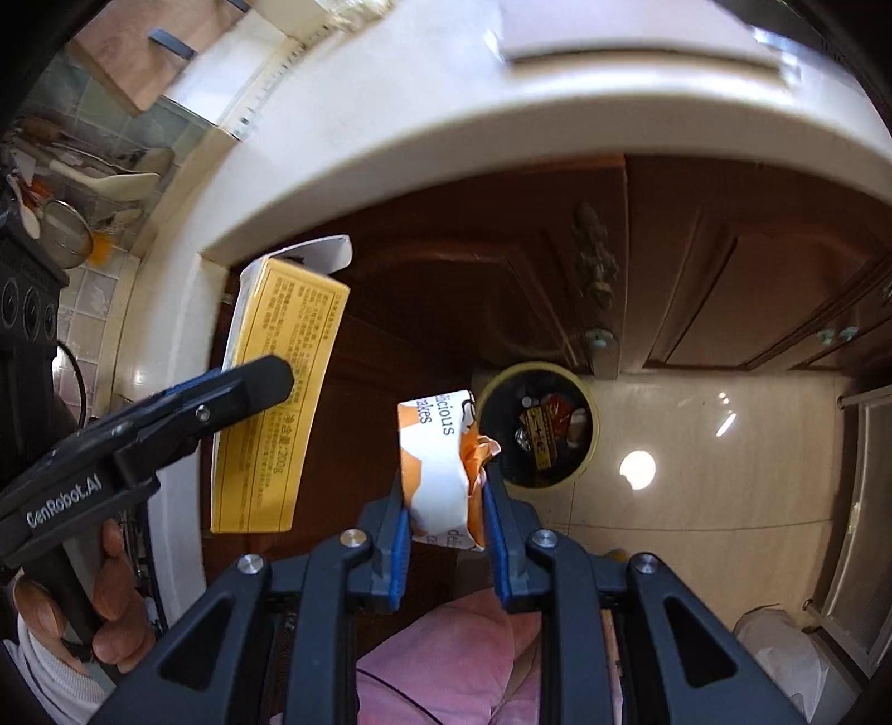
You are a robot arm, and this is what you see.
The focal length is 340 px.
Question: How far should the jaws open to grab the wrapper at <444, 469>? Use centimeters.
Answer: 2.6 centimeters

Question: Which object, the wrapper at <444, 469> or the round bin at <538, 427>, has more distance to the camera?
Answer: The round bin

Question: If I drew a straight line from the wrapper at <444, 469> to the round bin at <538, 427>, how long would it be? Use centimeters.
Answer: 70.6 centimeters

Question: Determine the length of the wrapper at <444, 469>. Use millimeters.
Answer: 52 millimeters

